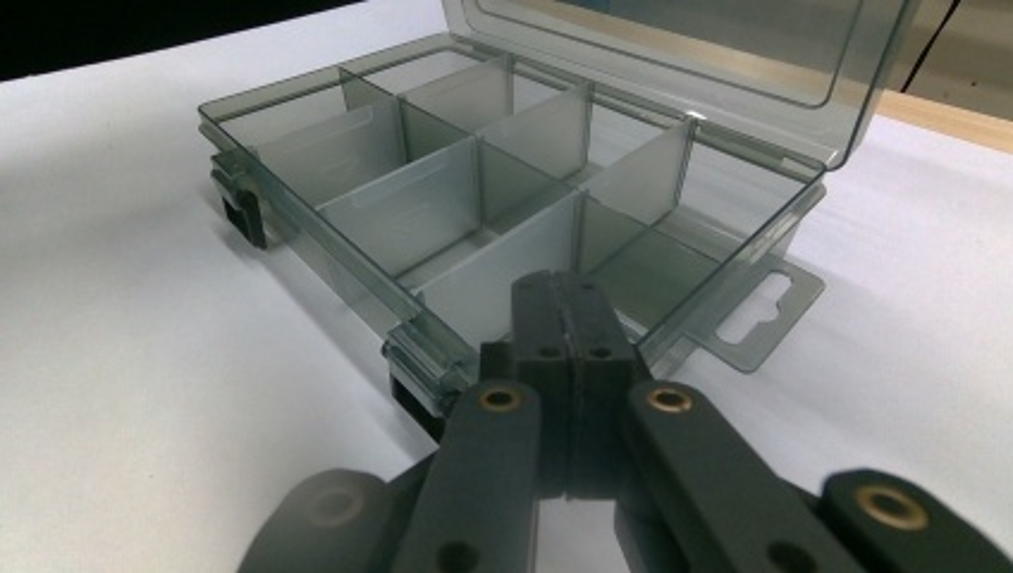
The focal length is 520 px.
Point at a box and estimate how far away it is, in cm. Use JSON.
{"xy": [600, 137], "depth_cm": 22.1}
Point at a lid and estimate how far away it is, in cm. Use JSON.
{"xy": [772, 65], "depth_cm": 15.9}
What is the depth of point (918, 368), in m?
0.16
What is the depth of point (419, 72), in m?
0.24
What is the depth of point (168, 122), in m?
0.29
